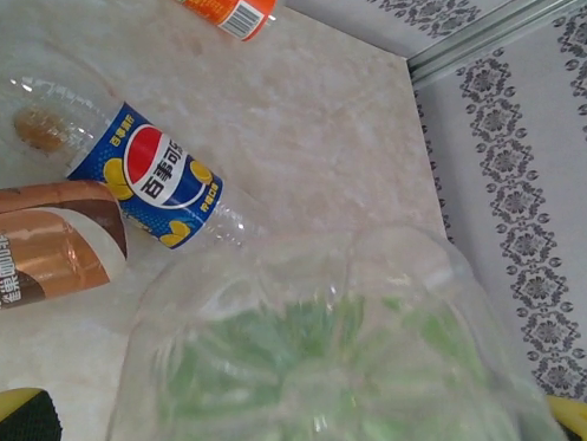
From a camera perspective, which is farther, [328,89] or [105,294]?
[328,89]

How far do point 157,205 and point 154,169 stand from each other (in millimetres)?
21

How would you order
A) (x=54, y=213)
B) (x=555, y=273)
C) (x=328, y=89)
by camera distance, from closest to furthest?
1. (x=54, y=213)
2. (x=328, y=89)
3. (x=555, y=273)

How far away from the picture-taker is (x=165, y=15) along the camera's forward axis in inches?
15.02

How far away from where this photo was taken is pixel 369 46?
610 mm

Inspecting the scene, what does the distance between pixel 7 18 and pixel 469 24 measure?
578 mm

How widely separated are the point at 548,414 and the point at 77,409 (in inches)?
10.02

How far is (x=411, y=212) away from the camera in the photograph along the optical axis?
0.580 m

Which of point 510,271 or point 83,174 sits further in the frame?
point 510,271

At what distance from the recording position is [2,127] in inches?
10.23

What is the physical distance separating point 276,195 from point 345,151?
5.02 inches

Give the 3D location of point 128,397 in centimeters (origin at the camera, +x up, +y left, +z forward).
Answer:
(-10.8, 10.1, 27.5)

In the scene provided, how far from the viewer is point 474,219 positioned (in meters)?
0.684

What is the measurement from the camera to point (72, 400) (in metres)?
0.256

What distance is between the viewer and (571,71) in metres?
0.600

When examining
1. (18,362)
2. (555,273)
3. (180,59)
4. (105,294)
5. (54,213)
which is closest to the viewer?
(54,213)

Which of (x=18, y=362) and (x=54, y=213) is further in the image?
(x=18, y=362)

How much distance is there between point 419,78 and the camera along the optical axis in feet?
2.381

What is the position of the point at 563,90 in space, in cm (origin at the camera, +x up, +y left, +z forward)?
(16.5, -34.4, 60.5)

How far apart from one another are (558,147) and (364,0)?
1.016 ft

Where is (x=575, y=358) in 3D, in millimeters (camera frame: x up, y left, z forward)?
(-177, -362, 590)

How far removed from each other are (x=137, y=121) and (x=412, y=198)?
40.3 centimetres

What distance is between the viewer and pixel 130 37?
0.351 metres
